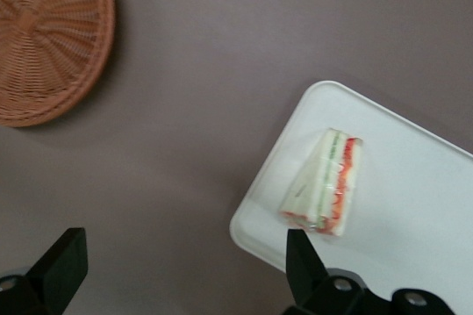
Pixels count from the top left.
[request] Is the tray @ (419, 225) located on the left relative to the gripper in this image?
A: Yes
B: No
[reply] B
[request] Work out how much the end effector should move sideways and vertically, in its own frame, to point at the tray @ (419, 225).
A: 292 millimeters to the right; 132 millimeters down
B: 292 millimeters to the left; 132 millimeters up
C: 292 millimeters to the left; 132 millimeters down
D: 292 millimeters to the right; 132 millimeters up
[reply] A
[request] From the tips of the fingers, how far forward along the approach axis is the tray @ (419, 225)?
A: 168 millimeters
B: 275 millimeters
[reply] B
